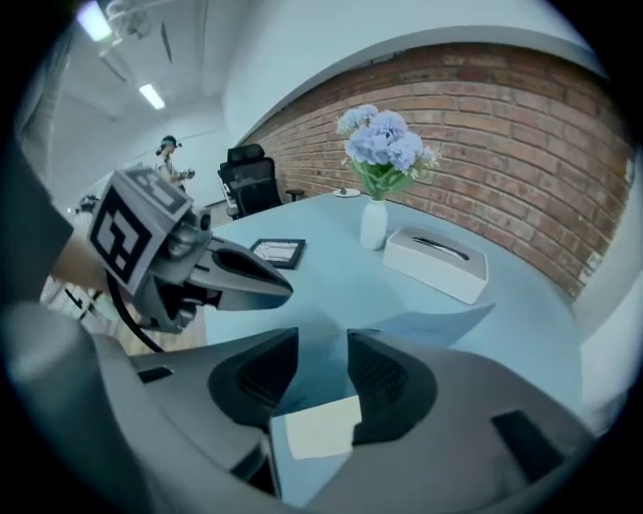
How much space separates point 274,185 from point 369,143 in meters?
1.40

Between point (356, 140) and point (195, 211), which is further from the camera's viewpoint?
point (356, 140)

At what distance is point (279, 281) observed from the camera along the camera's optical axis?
161 mm

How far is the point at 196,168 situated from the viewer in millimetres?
2851

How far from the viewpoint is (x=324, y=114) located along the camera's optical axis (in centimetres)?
73.7

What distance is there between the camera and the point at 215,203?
350.0cm

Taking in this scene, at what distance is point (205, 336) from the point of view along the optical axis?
0.21m

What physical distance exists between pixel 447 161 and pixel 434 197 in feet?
0.49

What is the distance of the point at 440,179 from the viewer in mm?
458

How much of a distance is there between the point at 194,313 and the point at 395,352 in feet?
0.59

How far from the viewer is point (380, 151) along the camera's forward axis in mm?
190

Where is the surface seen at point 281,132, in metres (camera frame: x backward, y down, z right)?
(-1.183, -1.172, -0.394)

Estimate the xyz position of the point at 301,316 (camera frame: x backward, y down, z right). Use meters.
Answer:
(-0.240, 0.102, -0.035)

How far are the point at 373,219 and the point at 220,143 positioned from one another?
4652mm

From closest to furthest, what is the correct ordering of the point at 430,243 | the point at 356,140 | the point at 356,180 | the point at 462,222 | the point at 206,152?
1. the point at 356,140
2. the point at 430,243
3. the point at 462,222
4. the point at 356,180
5. the point at 206,152

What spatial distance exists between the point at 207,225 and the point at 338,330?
0.722 ft

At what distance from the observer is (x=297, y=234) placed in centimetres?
46.7

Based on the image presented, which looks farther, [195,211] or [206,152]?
[206,152]

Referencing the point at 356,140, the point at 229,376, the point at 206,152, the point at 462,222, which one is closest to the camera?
the point at 229,376

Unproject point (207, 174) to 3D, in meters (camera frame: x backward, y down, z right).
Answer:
(-3.070, -2.084, -2.979)

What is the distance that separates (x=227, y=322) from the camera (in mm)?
232

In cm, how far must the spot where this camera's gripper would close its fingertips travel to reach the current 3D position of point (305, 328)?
13.3

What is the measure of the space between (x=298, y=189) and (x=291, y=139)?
457 mm

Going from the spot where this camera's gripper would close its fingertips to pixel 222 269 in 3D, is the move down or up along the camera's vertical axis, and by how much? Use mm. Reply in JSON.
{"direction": "up", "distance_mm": 39}

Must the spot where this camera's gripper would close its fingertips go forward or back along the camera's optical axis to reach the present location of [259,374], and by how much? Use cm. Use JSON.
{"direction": "back", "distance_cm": 5.3}

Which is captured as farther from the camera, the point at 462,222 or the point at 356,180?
the point at 356,180

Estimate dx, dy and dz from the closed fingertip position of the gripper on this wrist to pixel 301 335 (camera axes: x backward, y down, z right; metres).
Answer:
(-0.106, 0.069, -0.025)
